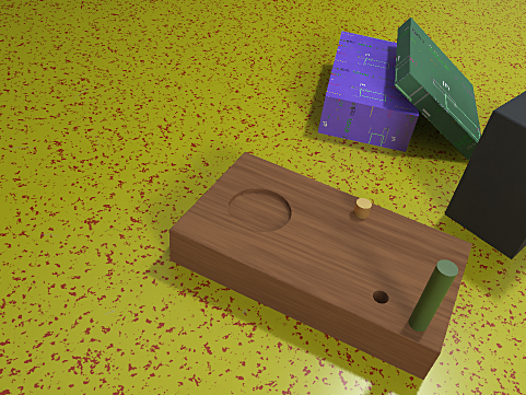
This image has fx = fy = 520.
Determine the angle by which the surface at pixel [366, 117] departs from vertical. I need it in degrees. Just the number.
0
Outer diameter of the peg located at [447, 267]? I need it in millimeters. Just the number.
11
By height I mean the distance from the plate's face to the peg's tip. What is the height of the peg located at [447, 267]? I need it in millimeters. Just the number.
47
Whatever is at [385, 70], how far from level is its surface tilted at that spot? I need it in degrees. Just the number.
0
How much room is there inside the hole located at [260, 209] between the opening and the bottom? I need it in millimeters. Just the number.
3
